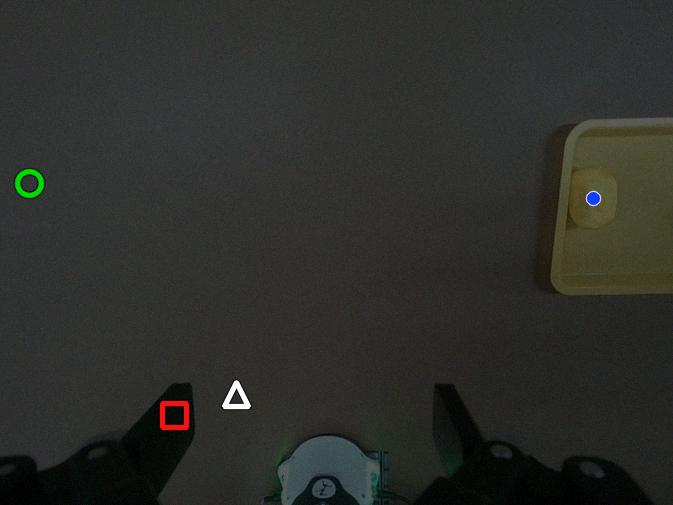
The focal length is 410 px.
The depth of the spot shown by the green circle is 642 mm.
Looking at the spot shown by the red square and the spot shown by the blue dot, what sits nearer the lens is the spot shown by the red square.
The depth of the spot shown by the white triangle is 720 mm.
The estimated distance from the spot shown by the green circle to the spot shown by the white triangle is 480 mm.
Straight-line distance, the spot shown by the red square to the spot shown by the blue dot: 623 mm.
